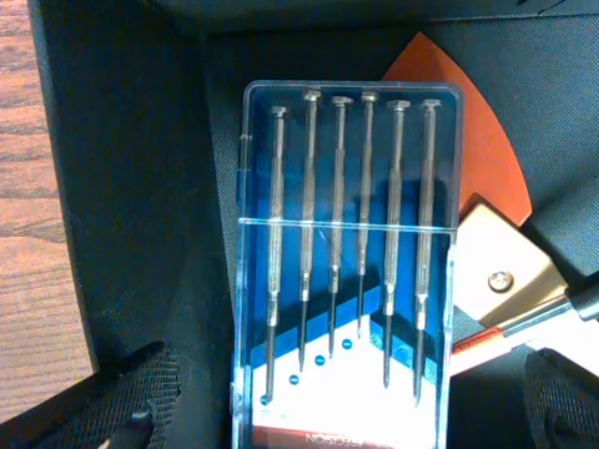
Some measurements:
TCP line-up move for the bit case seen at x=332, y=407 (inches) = 0.2 to the left and 1.5 down
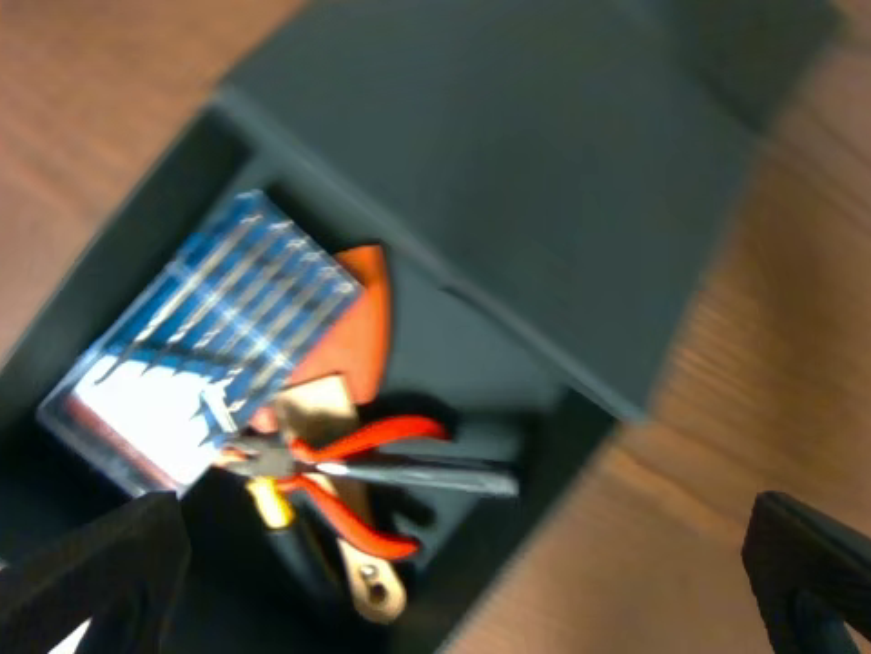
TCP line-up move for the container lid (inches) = 1.1 to the right and 1.7 up
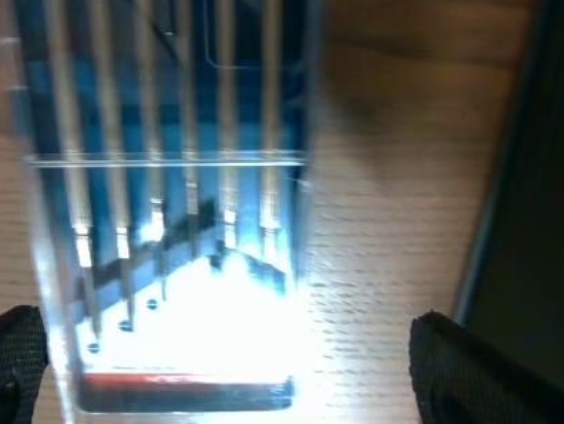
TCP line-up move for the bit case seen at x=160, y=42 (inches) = 0.6 to the left and 2.1 up
